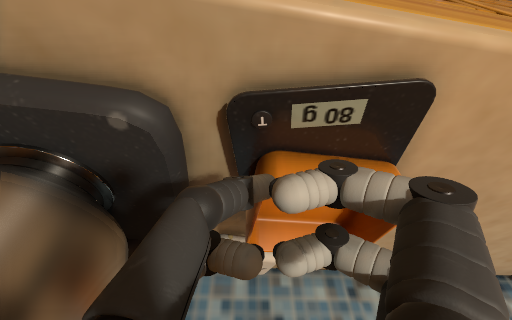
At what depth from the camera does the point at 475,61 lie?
0.169m

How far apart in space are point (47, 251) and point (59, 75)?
13.5 centimetres

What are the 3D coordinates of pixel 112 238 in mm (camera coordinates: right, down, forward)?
(-111, 61, 167)

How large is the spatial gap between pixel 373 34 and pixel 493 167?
251 millimetres

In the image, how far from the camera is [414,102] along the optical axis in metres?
0.174

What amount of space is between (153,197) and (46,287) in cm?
12.3

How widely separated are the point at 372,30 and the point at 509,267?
30.20 inches

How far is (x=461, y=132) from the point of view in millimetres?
221

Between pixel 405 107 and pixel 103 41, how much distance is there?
237mm

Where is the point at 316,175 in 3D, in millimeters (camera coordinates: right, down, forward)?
(24, 6, 87)

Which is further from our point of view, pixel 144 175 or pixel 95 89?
pixel 144 175

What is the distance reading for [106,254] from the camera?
156 millimetres

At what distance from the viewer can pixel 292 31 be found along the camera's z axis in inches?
5.98

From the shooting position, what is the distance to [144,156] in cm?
18.8

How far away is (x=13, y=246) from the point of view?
0.111m

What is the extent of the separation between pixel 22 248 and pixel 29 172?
6.6 cm

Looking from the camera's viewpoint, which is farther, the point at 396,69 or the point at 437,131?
the point at 437,131

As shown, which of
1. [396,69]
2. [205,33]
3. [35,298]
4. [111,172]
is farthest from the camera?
[111,172]

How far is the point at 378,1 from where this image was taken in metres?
0.224

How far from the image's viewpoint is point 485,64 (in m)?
0.171

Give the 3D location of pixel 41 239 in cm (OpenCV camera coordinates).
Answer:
(-12.1, 4.5, 12.2)

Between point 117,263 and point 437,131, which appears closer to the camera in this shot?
point 117,263

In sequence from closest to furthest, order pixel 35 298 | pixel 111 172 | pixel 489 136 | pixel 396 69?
pixel 35 298
pixel 396 69
pixel 111 172
pixel 489 136
